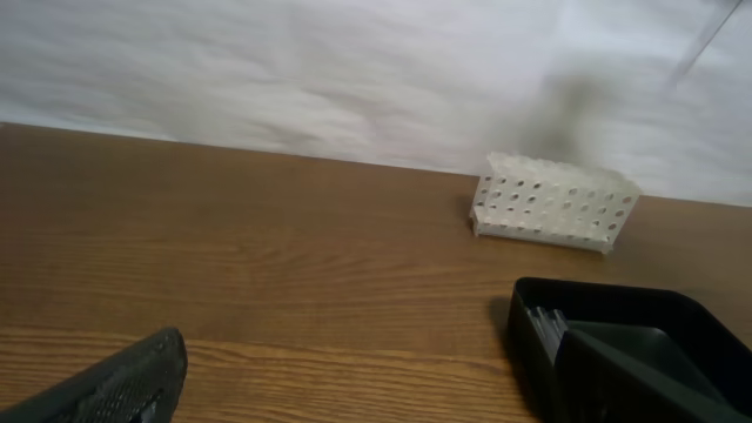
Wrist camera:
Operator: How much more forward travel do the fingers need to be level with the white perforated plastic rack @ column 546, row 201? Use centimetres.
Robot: The white perforated plastic rack @ column 546, row 201: 36 centimetres.
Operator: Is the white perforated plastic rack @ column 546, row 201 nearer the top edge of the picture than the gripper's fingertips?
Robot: Yes.
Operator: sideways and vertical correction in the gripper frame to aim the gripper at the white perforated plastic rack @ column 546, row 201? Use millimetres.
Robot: Shift 207 millimetres to the right and 119 millimetres down.
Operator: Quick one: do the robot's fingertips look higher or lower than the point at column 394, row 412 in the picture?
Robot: In the picture, the robot's fingertips appear higher than the point at column 394, row 412.
